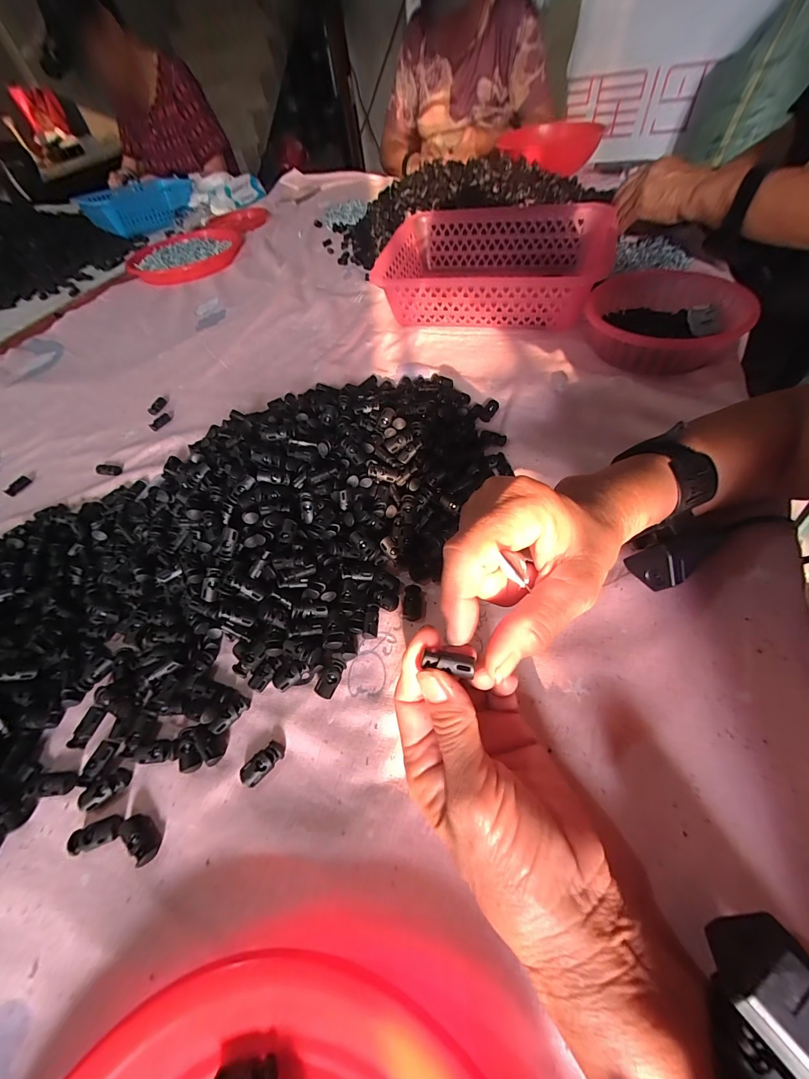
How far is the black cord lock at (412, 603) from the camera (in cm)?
29.4
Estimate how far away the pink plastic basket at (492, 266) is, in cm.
54.8
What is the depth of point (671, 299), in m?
0.418
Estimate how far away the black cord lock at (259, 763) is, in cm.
24.0
